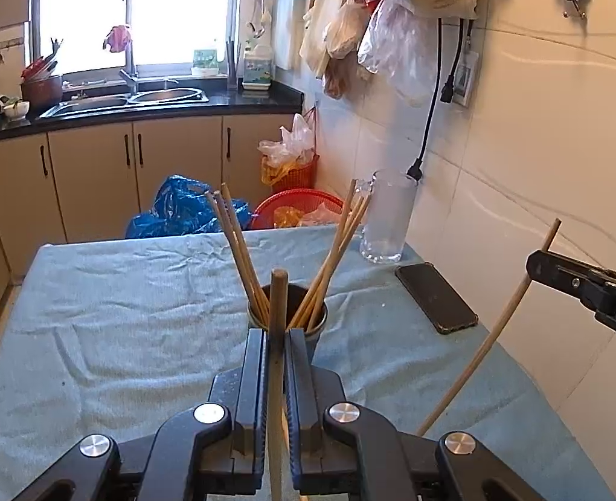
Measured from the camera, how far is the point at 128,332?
1.446ft

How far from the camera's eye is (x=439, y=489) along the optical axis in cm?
6.5

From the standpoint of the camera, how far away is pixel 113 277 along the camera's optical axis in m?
0.53

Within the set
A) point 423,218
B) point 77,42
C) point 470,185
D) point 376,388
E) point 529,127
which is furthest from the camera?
point 77,42

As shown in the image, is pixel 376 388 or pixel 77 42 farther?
pixel 77 42

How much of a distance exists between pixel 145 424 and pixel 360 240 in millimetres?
516

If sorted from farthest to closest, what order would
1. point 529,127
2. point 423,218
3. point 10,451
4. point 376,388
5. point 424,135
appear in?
point 423,218, point 424,135, point 529,127, point 376,388, point 10,451

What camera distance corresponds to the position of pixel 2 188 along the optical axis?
117.5 centimetres

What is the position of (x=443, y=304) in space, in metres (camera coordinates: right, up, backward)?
(0.218, -0.087, -0.563)

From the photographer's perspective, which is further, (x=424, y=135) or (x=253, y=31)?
(x=253, y=31)

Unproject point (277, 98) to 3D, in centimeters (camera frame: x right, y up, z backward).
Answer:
(-13.1, 69.6, -159.6)

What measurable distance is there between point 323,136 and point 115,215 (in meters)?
0.94

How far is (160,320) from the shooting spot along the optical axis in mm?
469

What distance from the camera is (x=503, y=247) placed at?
25.32 inches

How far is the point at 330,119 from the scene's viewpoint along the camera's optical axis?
1.28 m

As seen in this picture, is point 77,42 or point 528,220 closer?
point 528,220

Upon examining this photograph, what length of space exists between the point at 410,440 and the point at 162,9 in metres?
2.15

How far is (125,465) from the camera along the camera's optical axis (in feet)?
0.21

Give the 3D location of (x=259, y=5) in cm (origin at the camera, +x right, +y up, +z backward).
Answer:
(-22.2, 124.4, -157.7)

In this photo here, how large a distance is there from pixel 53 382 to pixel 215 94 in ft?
5.08

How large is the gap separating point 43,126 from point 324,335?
54.83 inches

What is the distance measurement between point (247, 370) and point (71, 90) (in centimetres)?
206.2

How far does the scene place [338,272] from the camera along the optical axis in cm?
62.1
